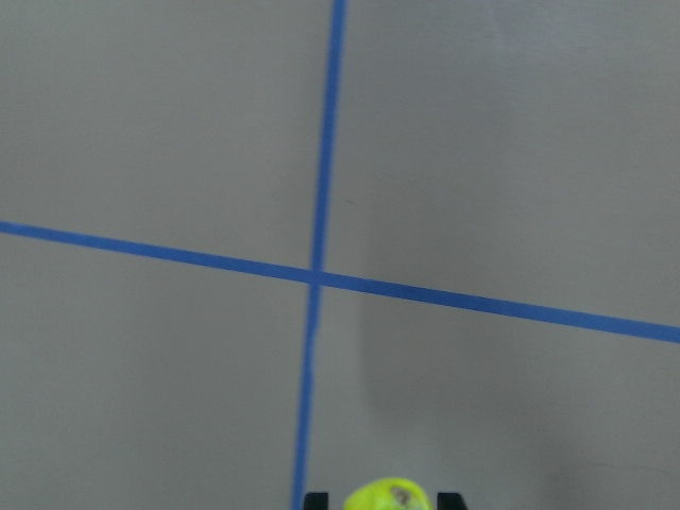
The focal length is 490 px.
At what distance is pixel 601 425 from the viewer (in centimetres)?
31.8

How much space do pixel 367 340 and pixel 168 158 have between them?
20.4 centimetres

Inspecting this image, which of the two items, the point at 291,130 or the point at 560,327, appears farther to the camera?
the point at 291,130

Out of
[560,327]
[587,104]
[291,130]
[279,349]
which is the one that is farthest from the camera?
[279,349]

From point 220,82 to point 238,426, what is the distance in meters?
0.264

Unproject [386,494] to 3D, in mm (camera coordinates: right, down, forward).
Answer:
(14, 75, 153)

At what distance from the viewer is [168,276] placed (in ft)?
1.272

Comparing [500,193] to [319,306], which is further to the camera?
[319,306]

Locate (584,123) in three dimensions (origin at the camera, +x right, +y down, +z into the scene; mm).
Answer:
(150, -79, 299)

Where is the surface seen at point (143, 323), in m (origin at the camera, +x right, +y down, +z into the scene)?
(-0.160, 0.057, 0.399)

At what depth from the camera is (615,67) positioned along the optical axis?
29.1 centimetres

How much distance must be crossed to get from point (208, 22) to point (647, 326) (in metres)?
0.360

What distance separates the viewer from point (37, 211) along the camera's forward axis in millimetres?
412

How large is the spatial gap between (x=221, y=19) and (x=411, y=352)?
0.273m

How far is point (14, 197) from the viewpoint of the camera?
0.417 m

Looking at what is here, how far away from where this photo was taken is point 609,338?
31.1 centimetres

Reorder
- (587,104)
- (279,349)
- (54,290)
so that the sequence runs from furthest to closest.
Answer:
1. (54,290)
2. (279,349)
3. (587,104)

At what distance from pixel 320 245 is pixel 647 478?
264mm

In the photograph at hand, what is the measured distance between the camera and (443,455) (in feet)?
1.142

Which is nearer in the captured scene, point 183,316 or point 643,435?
point 643,435

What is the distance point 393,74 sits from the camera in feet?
1.065

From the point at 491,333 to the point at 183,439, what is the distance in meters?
0.262

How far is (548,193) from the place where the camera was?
0.309 m
